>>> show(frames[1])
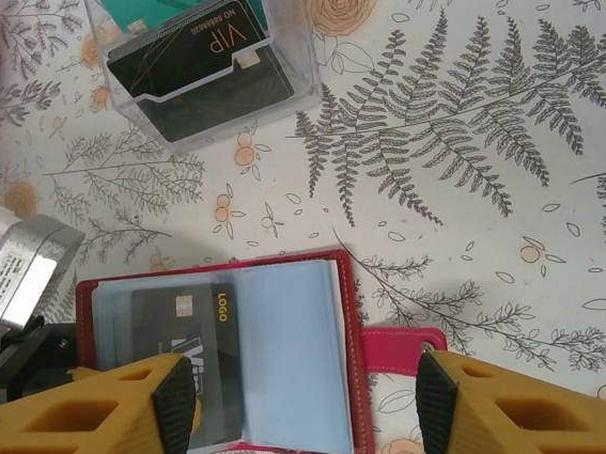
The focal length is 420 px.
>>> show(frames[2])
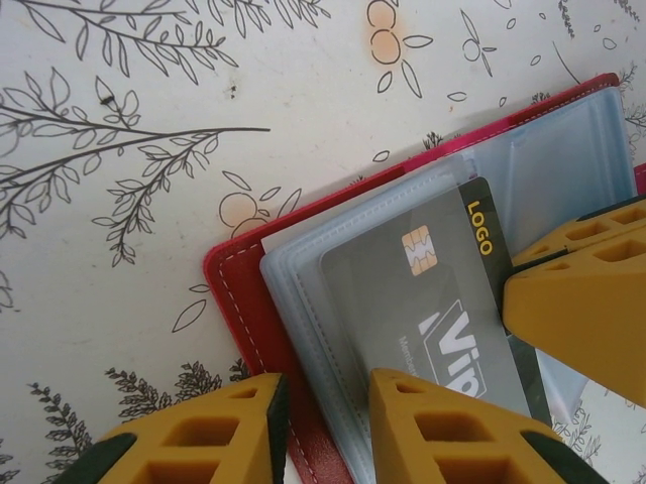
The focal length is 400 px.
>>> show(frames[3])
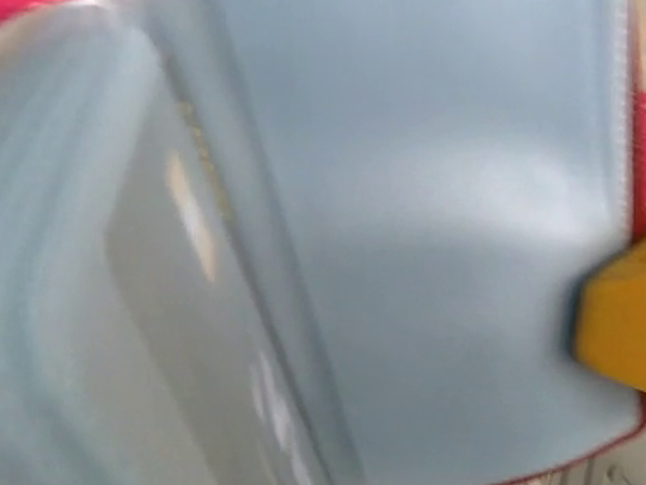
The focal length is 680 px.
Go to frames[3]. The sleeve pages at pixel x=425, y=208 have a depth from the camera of 10.2 cm.
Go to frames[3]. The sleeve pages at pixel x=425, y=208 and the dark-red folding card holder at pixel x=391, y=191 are 0.6 cm apart.
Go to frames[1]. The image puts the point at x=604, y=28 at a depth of 17.2 cm.
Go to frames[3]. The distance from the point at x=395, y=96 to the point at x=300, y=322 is 3.7 cm.
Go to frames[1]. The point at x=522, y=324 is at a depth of 18.2 cm.
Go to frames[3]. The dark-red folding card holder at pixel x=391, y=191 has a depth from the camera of 10.0 cm.
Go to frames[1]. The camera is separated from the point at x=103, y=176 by 29.5 cm.
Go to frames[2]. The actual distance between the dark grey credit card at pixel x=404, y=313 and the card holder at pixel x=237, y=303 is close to 4.1 cm.
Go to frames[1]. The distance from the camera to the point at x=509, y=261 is 18.5 cm.
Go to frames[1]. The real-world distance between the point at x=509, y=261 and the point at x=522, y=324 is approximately 2.8 cm.
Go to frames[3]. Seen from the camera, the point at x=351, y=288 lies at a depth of 10.4 cm.
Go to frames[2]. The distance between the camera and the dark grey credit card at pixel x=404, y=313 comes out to 9.9 cm.
